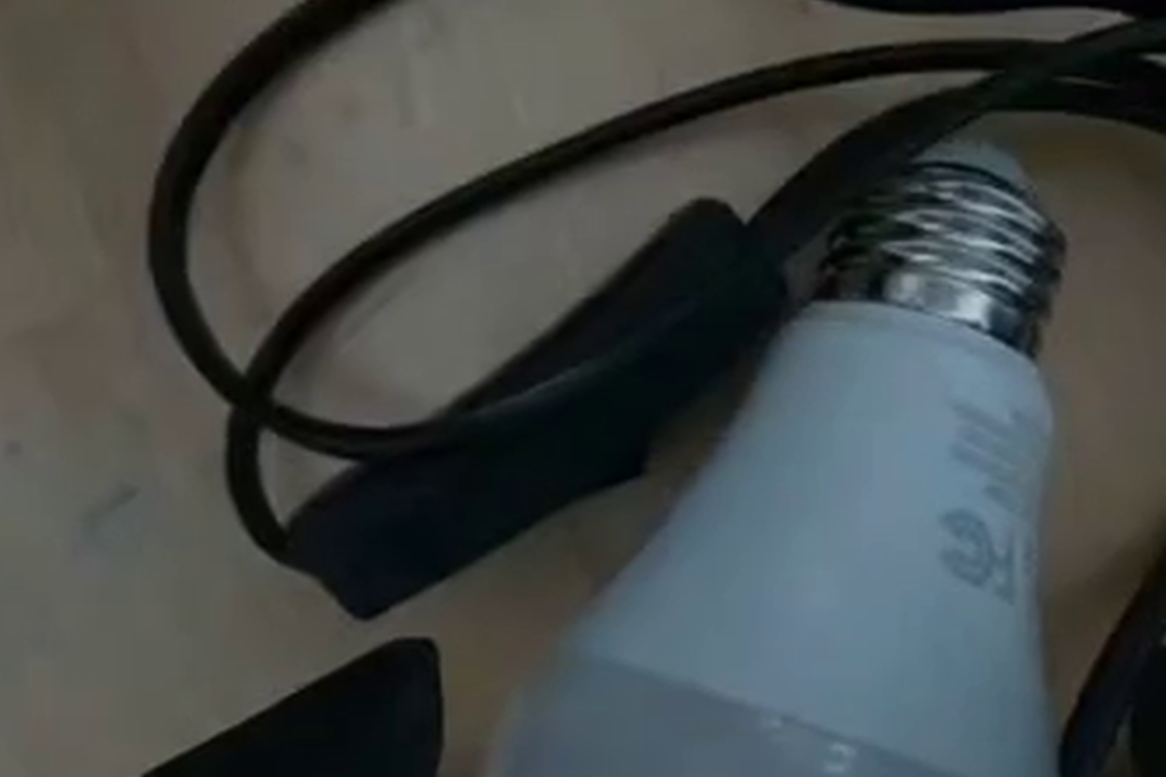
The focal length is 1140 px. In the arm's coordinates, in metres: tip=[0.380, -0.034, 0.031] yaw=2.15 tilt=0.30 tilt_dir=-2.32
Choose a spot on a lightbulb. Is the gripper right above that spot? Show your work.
Lightbulb: at (810, 729)
Spot straight below the gripper: (782, 676)
Offset right in the picture ~ 0.001 m
Offset up in the picture ~ 0.000 m
Picture right, in the arm's axes = (cos(yaw), sin(yaw)) = (cos(2.15), sin(2.15)) = (-0.547, 0.837)
Picture up, in the arm's axes = (-sin(yaw), cos(yaw)) = (-0.837, -0.547)
Move = offset right * picture right + offset up * picture up = 0.001 * (-0.547, 0.837) + 0.000 * (-0.837, -0.547) = (-0.001, 0.001) m
Target = tip + move = (0.380, -0.034) + (-0.001, 0.001) = (0.379, -0.033) m
Distance to move = sqrt((-0.001)**2 + 0.001**2) = 0.001 m
Lined up (within 0.02 m)? 0.001 < 0.02, so yes
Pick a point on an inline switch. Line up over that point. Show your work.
Inline switch: at (533, 428)
Spot straight below the gripper: (782, 676)
Offset right in the picture ~ -0.028 m
Offset up in the picture ~ 0.023 m
Picture right, in the arm's axes = (cos(yaw), sin(yaw)) = (cos(2.15), sin(2.15)) = (-0.547, 0.837)
Picture up, in the arm's axes = (-sin(yaw), cos(yaw)) = (-0.837, -0.547)
Move = offset right * picture right + offset up * picture up = -0.028 * (-0.547, 0.837) + 0.023 * (-0.837, -0.547) = (-0.004, -0.036) m
Target = tip + move = (0.380, -0.034) + (-0.004, -0.036) = (0.376, -0.070) m
Distance to move = sqrt((-0.004)**2 + (-0.036)**2) = 0.036 m
Already lined up (within 0.02 m)? 0.036 >= 0.02, so no
